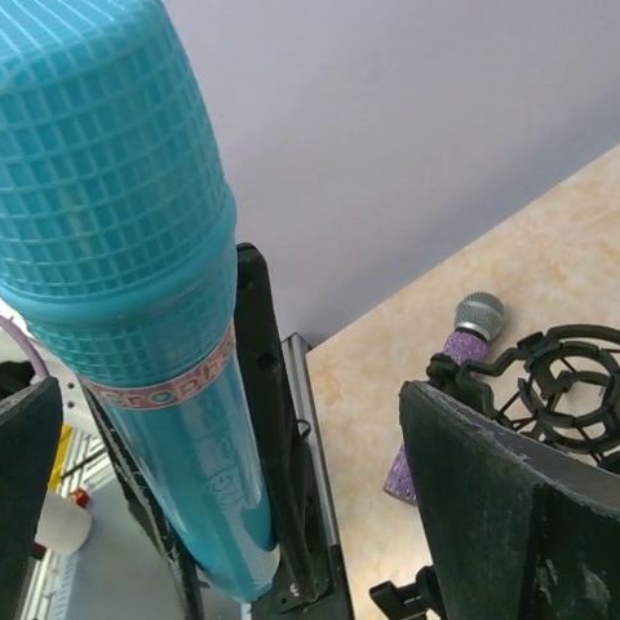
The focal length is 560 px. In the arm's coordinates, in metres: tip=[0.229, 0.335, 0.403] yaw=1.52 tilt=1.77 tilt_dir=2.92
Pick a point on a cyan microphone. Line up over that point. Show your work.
Cyan microphone: pixel (61, 102)
Where the gripper would land: below the picture
Error right in the picture ≈ 0.037 m
Error up in the picture ≈ -0.037 m, ignoring height (the point only appears above the landing spot because of the viewpoint)
Picture right, in the arm's axes = (cos(yaw), sin(yaw)) = (cos(1.52), sin(1.52)) = (0.051, 0.999)
Picture up, in the arm's axes = (-sin(yaw), cos(yaw)) = (-0.999, 0.051)
Move = error right · picture right + error up · picture up = 0.037 · (0.051, 0.999) + (-0.037) · (-0.999, 0.051) = (0.039, 0.035) m
New position = tip + move = (0.229, 0.335) + (0.039, 0.035) = (0.268, 0.370) m
Length of the move = √(0.039² + 0.035²) = 0.052 m
Lined up before the move (within 0.02 m)? 0.052 ≥ 0.02, so no
